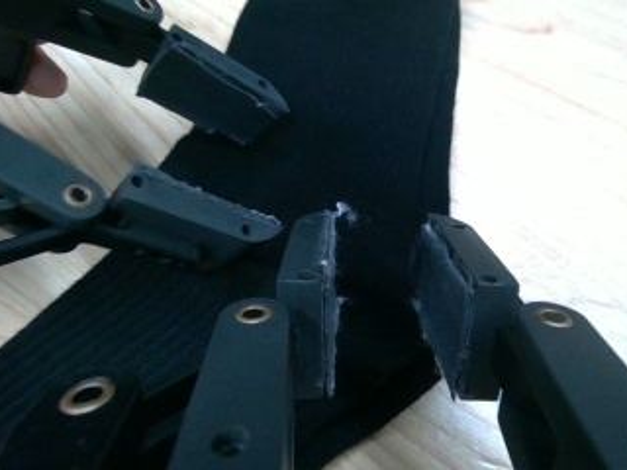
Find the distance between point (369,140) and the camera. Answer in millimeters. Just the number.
135
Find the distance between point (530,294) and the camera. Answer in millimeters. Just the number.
117
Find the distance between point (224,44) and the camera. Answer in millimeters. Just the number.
180
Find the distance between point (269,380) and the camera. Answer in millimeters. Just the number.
55
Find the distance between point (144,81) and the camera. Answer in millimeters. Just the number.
127
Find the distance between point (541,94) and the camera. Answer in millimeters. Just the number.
151
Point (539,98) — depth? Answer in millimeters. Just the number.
150
